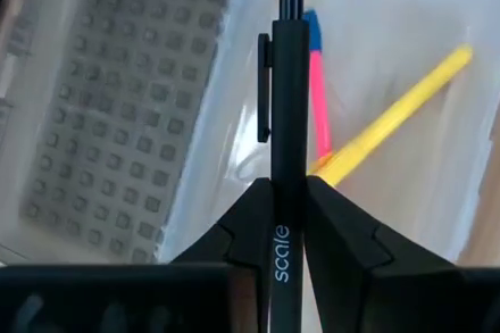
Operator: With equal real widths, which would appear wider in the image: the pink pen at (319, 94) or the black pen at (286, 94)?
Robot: the black pen
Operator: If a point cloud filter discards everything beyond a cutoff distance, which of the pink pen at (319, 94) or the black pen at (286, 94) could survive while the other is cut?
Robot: the black pen
